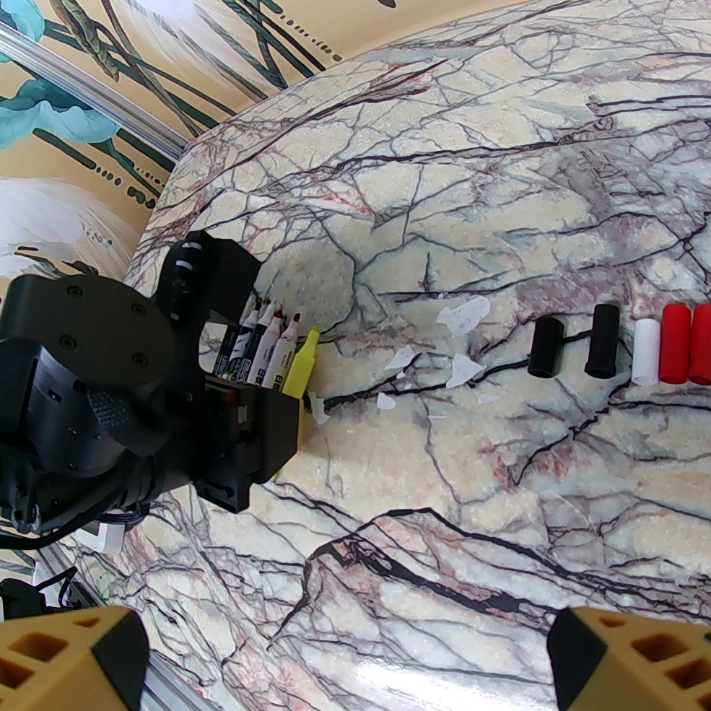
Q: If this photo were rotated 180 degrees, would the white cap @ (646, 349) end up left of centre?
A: Yes
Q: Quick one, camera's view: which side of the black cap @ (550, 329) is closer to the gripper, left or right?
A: Left
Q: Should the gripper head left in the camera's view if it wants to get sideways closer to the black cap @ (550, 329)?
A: No
